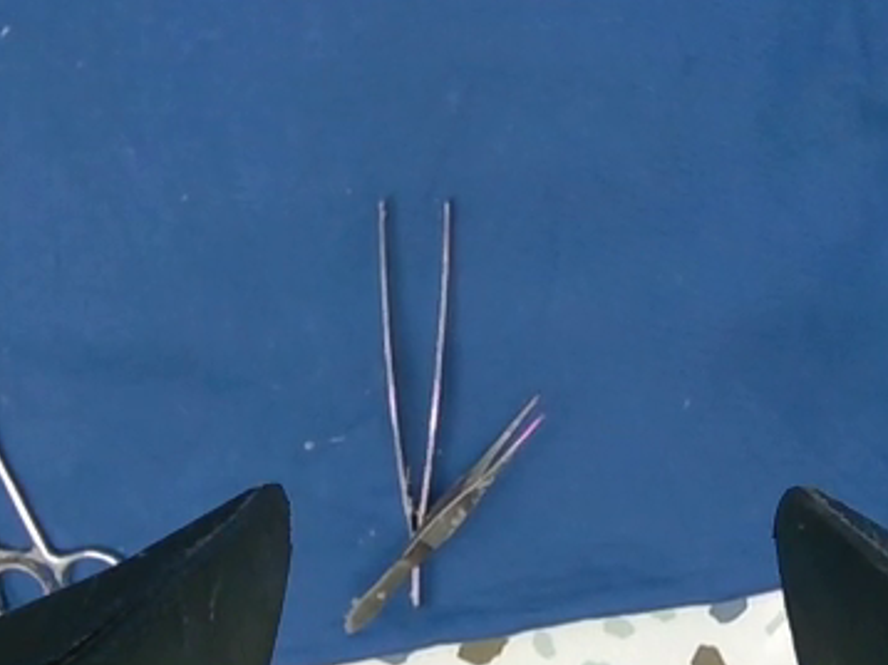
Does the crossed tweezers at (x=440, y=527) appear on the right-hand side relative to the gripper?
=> no
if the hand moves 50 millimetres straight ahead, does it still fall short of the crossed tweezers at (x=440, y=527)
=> yes
